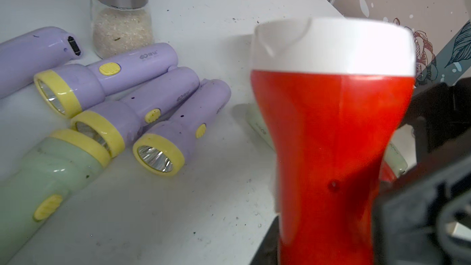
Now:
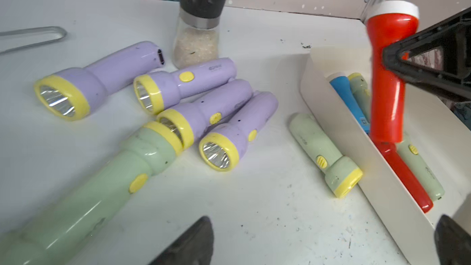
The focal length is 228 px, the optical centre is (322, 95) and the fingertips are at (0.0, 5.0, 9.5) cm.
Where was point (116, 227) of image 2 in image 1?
[25, 263]
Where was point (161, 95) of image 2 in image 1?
[75, 94]
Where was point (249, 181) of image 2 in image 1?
[200, 181]
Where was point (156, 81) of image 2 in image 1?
[65, 78]
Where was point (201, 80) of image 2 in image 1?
[130, 71]
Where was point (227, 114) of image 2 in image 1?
[168, 109]
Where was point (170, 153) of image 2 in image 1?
[91, 165]
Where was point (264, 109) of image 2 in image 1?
[213, 100]
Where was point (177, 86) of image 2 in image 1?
[98, 81]
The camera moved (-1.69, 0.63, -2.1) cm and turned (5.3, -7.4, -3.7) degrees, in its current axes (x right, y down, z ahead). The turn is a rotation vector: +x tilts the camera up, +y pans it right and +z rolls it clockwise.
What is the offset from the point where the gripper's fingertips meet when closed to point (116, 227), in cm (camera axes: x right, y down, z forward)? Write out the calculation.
Same point in image 1: (25, 263)
Lens distortion: small
Corrected for the turn = (25, 263) rotated by (-5.3, 7.4, 3.7) degrees = (69, 252)
Shift in x = 69 - 116 = -47 px
Pixels from centre = 69 - 322 = -253 px
Depth = (focal length · move right - pixels from centre · move ahead) / shift = (228 · (-1.69) - (-253) · (-2.1)) / (-47) = (-385.32 - 531.3) / (-47) = -916.62 / (-47) = 19.5 cm
Right of the camera ≈ -17.7 cm
Down from the camera ≈ 10.6 cm
From the fingertips = (right, down, depth) - fingertips = (-17.7, 10.6, 19.5) - (0.0, 5.0, 9.5) = (-17.7, 5.6, 10.0) cm
Between the fingers? no
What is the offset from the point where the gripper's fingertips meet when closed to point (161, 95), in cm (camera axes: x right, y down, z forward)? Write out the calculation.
Same point in image 1: (75, 94)
Lens distortion: small
Corrected for the turn = (75, 94) rotated by (-5.3, 7.4, 3.7) degrees = (131, 101)
Shift in x = 131 - 161 = -30 px
Pixels from centre = 131 - 322 = -191 px
Depth = (focal length · move right - pixels from centre · move ahead) / shift = (228 · (-1.69) - (-191) · (-2.1)) / (-30) = (-385.32 - 401.1) / (-30) = -786.42 / (-30) = 26.2 cm
Right of the camera = (x - centre x) · depth / focal length = (161 - 322) · 26.2 / 228 = -18.5 cm
Down from the camera = (y - centre y) · depth / focal length = (95 - 95) · 26.2 / 228 = 0.0 cm
From the fingertips = (right, down, depth) - fingertips = (-18.5, 0.0, 26.2) - (0.0, 5.0, 9.5) = (-18.5, -5.0, 16.7) cm
Between the fingers? no
